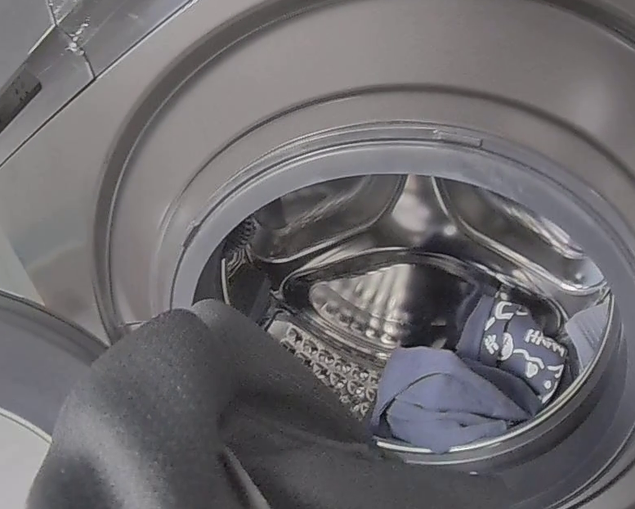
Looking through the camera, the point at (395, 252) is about 56.0 centimetres away.
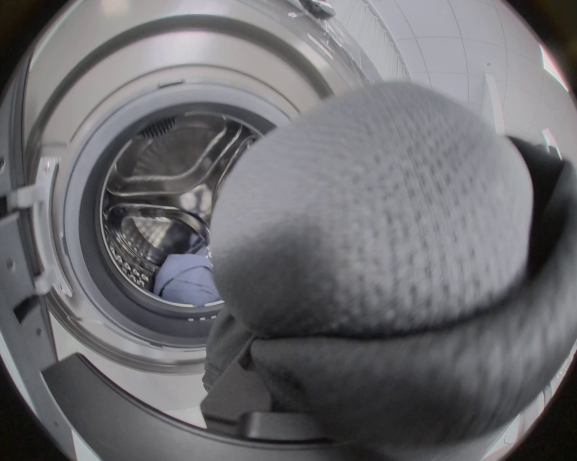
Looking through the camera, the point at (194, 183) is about 34.2 centimetres away.
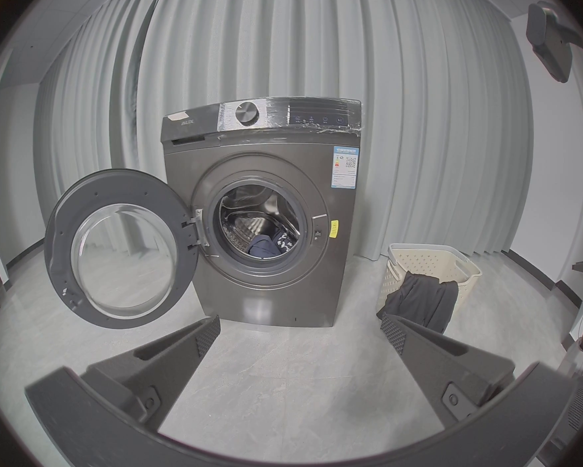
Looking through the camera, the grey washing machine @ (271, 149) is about 42.0 centimetres away.
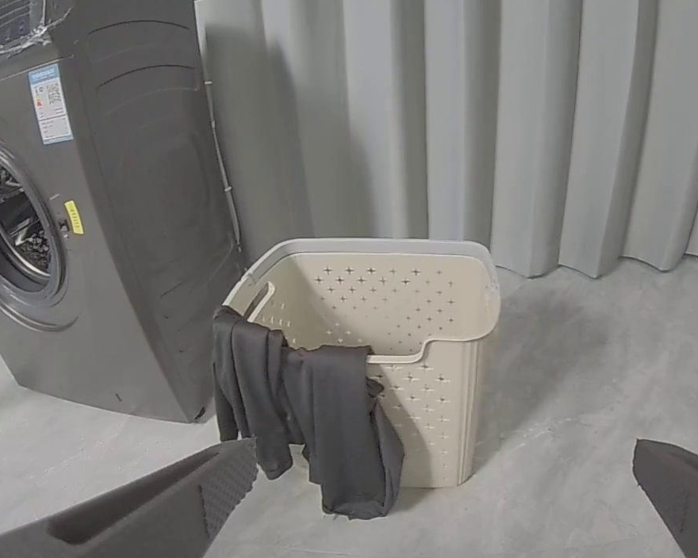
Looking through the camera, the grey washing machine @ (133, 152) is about 66.3 centimetres away.
